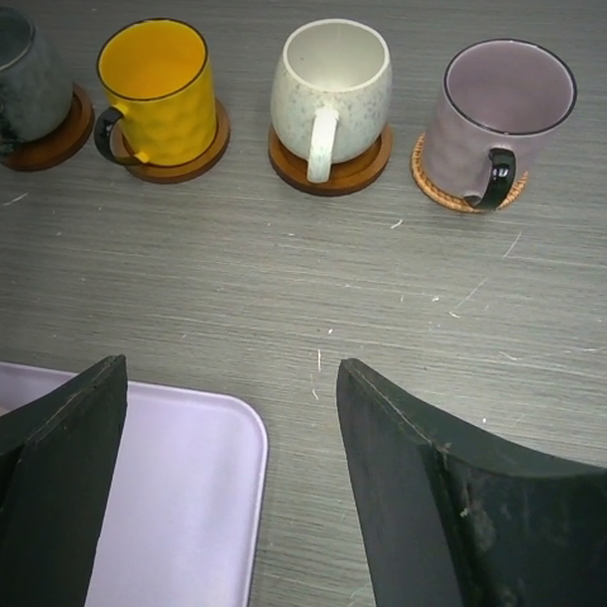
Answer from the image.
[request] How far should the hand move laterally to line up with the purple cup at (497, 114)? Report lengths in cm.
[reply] 20.8 cm right
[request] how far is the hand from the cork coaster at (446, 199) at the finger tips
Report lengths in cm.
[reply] 33.4 cm
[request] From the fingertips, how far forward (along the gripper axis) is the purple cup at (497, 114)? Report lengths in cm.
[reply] 28.7 cm
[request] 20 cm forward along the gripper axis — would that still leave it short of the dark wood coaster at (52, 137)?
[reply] yep
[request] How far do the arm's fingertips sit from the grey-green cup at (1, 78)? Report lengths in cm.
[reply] 36.7 cm
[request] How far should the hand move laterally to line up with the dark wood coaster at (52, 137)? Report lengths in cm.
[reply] 17.2 cm left
